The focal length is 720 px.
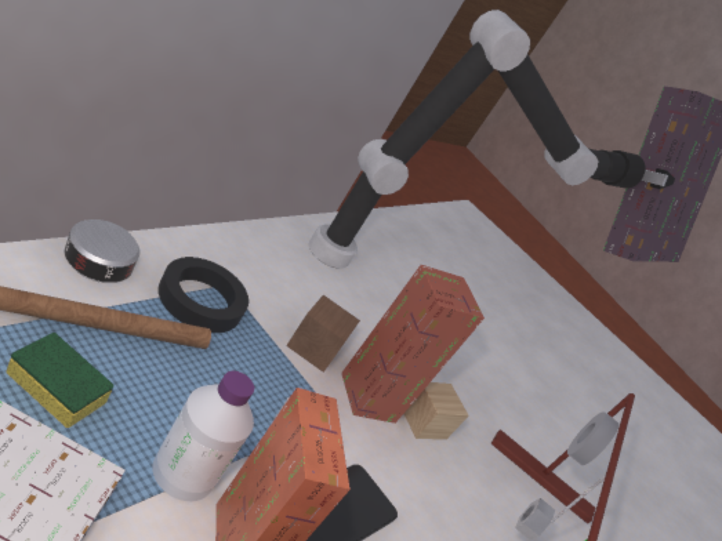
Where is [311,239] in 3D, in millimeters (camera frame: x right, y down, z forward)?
(-80, -49, 1135)

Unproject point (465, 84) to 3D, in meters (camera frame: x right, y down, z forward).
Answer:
(0.138, -0.249, 0.998)

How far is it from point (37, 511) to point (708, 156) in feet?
4.046

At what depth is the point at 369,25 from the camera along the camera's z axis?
57.13 inches

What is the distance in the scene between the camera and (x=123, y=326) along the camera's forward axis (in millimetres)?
769

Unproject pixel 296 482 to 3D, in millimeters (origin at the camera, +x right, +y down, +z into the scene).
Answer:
(-50, 161, 533)

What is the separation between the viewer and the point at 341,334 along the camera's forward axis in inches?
35.33

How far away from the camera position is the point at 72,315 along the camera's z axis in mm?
741

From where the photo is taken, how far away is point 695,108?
1.230m

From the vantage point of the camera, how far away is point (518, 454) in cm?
98.0

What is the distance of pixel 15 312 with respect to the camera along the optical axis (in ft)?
2.355

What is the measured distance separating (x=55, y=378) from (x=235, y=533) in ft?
0.740

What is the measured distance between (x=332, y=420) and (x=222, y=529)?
16.5 centimetres

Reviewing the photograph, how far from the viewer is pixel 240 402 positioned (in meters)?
0.614

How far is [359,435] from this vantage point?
864mm
